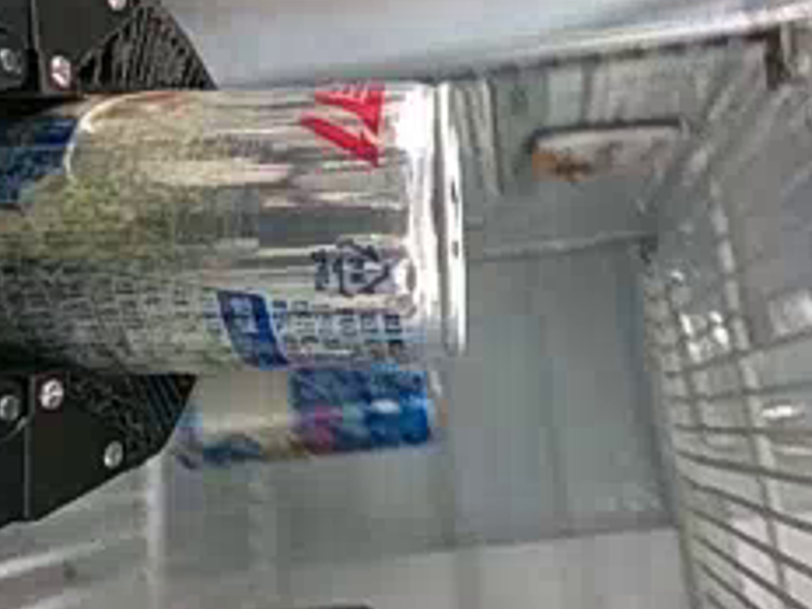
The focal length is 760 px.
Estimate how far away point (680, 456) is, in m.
0.486
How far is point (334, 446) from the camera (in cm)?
37.6
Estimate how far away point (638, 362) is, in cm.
52.7
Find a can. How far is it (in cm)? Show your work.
Position in the image: (159, 232)
Edge pixels: (133, 96), (143, 373)
Apparent size = sqrt((143 - 133)**2 + (373 - 96)**2) = 277 px
Physical size ~ 5.1 cm
Depth = focal length * physical size / apparent size = 760 * 5.1 / 277 = 14.0 cm
